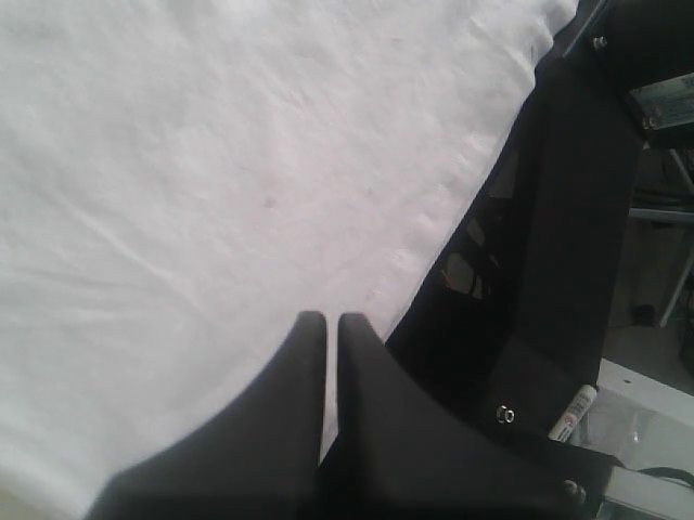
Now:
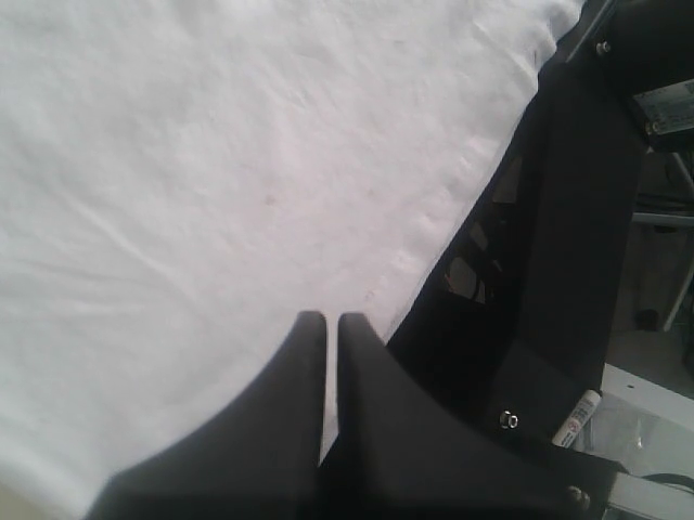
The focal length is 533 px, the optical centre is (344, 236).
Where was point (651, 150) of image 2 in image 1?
[647, 146]
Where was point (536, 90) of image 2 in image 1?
[533, 85]
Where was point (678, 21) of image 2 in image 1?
[675, 16]
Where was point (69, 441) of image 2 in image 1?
[74, 447]
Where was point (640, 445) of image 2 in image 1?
[636, 440]
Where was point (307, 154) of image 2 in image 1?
[305, 155]
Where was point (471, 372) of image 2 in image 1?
[469, 367]
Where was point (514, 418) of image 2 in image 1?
[510, 413]
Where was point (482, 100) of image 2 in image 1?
[479, 97]
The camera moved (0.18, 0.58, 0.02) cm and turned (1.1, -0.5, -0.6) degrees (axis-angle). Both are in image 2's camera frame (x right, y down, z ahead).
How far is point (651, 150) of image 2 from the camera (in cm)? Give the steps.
Match in image 1: (647, 146)
Lens distortion: small
Without the rotation = (647, 146) rotated by (-1.1, 0.5, 0.6) degrees = (653, 159)
Shift in y = 159 - 150 = 9 px, too small to triangulate
Depth ≈ 39.4 cm
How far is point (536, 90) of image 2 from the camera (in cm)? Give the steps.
Match in image 1: (533, 85)
Lens distortion: small
Without the rotation = (533, 85) rotated by (-1.1, 0.5, 0.6) degrees = (539, 98)
Shift in y = 98 - 90 = 8 px, too small to triangulate
Depth ≈ 35.9 cm
